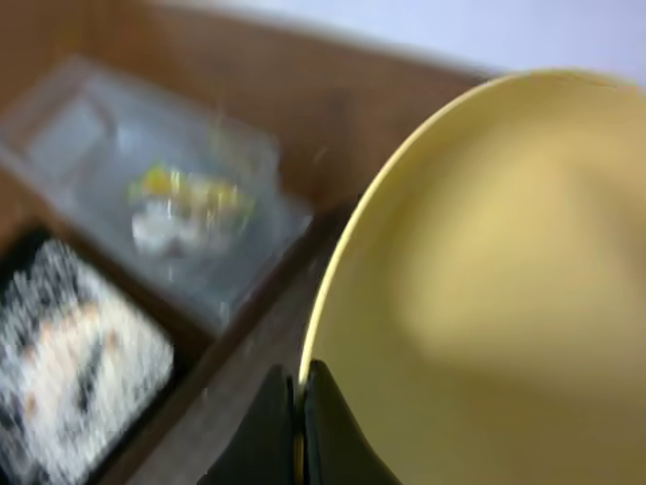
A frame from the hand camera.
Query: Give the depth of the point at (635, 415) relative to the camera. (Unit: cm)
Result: 14cm.
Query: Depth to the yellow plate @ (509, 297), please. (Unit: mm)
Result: 137mm.
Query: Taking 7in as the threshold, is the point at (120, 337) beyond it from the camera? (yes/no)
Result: Yes.
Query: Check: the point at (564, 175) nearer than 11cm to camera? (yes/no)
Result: No.
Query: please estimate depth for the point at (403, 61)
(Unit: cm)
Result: 51cm.
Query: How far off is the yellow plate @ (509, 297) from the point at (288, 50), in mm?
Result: 512mm.
